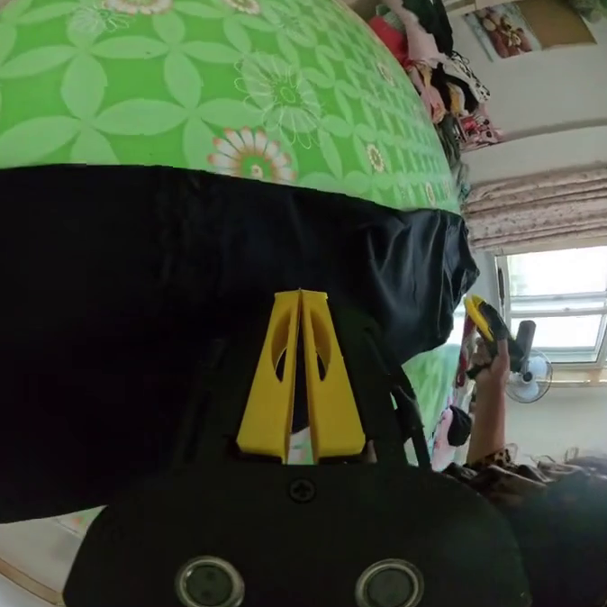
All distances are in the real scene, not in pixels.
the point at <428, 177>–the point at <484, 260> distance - 2.13 metres
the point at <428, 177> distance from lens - 0.57 metres
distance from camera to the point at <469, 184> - 1.77 metres
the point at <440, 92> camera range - 1.20 metres
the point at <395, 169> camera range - 0.42 metres
